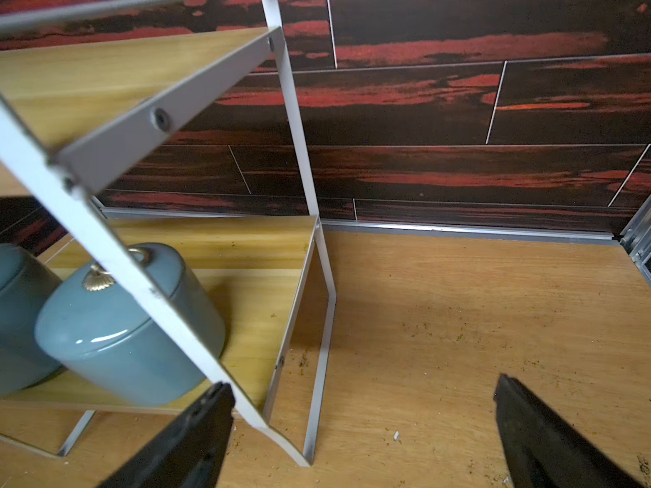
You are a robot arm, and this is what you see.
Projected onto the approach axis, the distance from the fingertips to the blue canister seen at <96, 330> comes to 0.05 meters.
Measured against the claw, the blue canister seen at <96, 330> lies left.
